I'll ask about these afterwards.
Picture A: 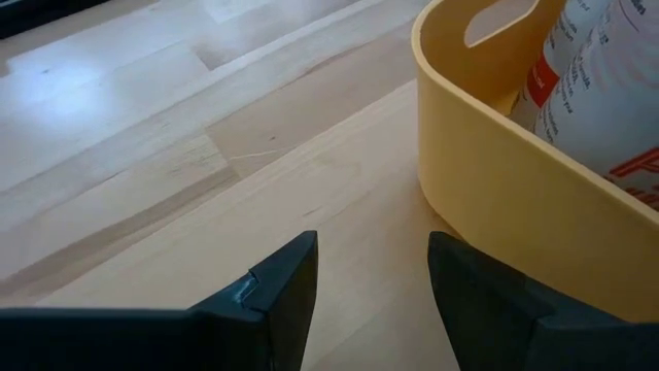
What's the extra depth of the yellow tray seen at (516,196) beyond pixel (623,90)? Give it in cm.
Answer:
2.0 cm
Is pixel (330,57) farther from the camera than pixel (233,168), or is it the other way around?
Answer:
Pixel (330,57)
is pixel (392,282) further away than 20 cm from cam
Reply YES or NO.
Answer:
NO
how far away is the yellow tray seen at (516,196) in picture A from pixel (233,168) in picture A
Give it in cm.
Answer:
13.9 cm
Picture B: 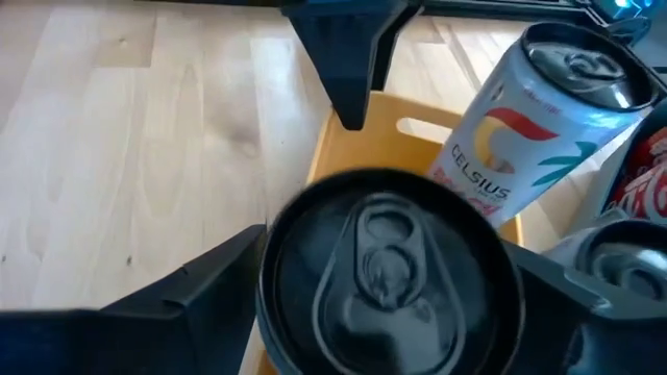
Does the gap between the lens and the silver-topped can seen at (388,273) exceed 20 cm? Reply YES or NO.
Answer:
NO
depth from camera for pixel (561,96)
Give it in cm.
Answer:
12.5 cm
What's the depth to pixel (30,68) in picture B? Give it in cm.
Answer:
29.3 cm
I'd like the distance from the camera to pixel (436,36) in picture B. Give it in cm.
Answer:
42.5 cm
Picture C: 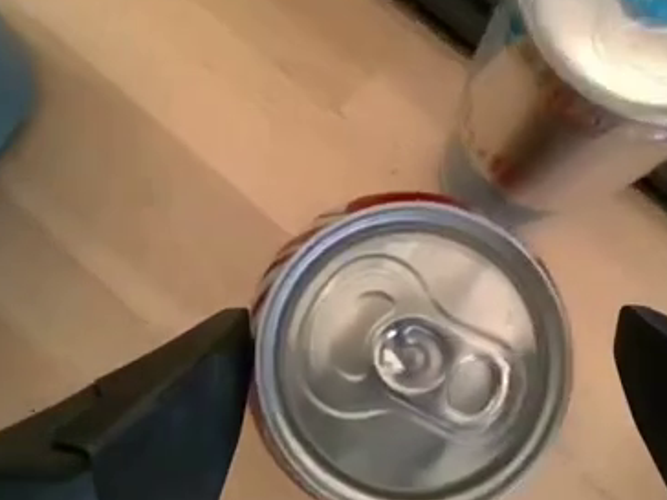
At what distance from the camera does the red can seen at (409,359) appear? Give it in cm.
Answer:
10.4 cm
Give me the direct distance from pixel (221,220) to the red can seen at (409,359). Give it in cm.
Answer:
14.5 cm
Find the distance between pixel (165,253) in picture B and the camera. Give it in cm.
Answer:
22.4 cm
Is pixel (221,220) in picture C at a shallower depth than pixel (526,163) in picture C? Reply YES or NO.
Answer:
NO
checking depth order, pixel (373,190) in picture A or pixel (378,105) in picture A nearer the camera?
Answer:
Pixel (373,190) in picture A
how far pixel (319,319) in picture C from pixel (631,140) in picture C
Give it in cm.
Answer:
6.4 cm
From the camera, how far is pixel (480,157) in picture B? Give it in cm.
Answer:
16.1 cm
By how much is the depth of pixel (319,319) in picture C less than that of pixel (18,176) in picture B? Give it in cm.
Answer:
13.2 cm
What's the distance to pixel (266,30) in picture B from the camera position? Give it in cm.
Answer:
37.5 cm
